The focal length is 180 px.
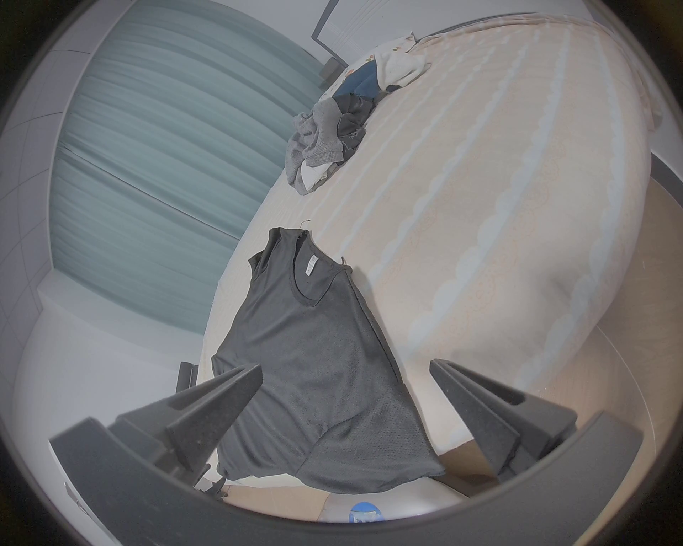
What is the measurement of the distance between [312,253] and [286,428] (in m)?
0.253

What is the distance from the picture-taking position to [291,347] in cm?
24.1

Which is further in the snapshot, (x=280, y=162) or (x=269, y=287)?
(x=280, y=162)

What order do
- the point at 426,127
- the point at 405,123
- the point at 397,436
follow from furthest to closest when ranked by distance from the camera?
the point at 405,123
the point at 426,127
the point at 397,436

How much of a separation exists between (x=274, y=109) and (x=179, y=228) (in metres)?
1.334

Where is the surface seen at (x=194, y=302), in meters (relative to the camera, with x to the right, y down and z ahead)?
(-1.792, 0.354, 1.866)

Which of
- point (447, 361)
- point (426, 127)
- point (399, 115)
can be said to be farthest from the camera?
point (399, 115)

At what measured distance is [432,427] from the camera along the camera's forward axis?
0.092 meters

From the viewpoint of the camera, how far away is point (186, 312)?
6.229ft

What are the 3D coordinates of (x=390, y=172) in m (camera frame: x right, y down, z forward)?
(0.068, -0.138, 0.229)

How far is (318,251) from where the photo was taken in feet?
0.935

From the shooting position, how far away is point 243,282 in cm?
61.3

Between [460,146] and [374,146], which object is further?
[374,146]

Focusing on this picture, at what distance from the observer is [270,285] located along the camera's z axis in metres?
0.384

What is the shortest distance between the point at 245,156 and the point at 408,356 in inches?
67.96

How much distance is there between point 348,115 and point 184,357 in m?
2.870

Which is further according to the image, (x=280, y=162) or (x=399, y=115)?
(x=280, y=162)

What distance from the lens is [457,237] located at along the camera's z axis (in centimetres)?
13.0

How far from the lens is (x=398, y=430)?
0.342 ft

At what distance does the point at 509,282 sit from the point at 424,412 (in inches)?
4.06

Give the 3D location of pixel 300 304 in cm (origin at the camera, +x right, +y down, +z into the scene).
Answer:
(-5.9, 4.6, 26.3)

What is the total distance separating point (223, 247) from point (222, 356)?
4.906ft

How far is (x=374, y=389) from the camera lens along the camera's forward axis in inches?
5.09
